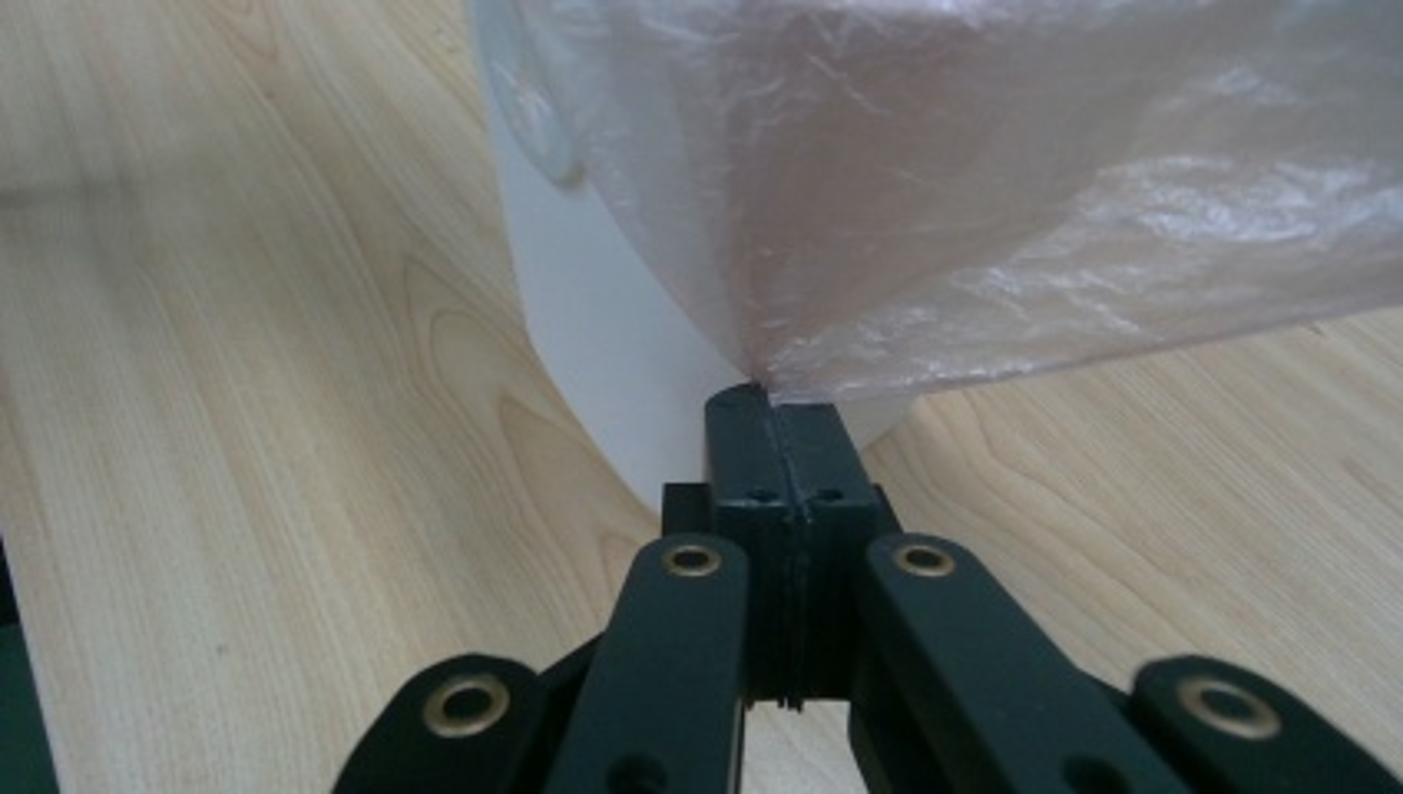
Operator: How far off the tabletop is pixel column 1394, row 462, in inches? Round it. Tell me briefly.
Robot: Its height is 0 inches.
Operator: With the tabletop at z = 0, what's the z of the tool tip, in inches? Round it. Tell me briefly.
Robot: I'd estimate 4 inches.
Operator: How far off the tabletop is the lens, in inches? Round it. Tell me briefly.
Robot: The camera is at 8 inches.
